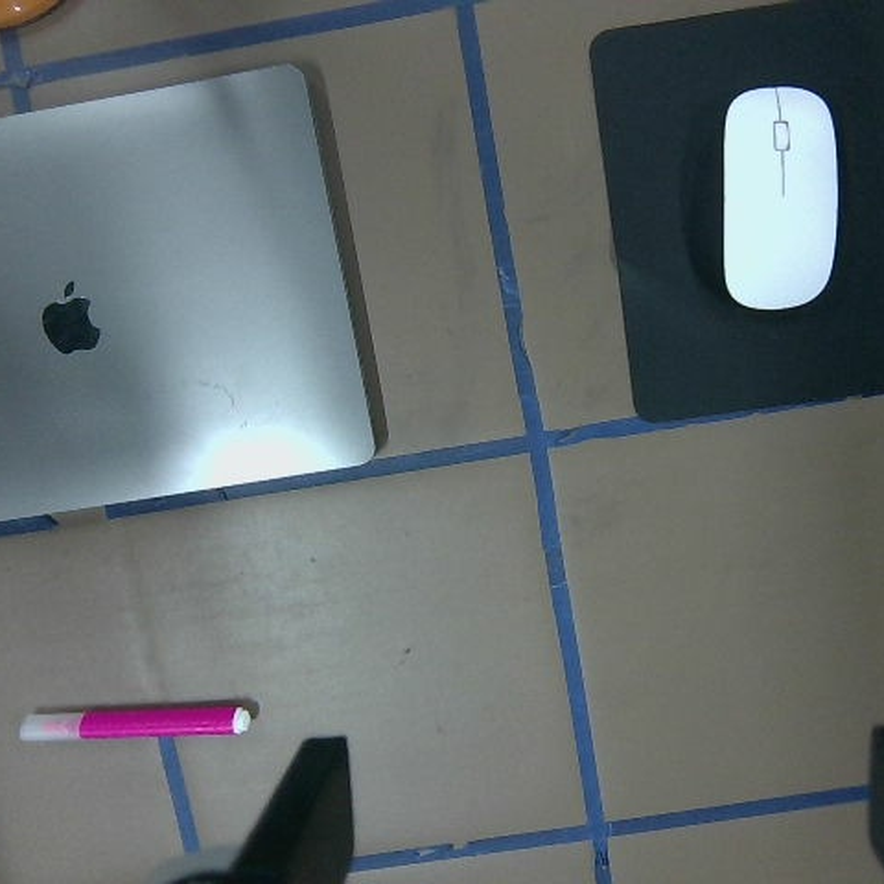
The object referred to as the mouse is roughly 11.2 cm long.
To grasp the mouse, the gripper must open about 5.8 cm.
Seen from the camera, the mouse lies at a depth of 43.7 cm.
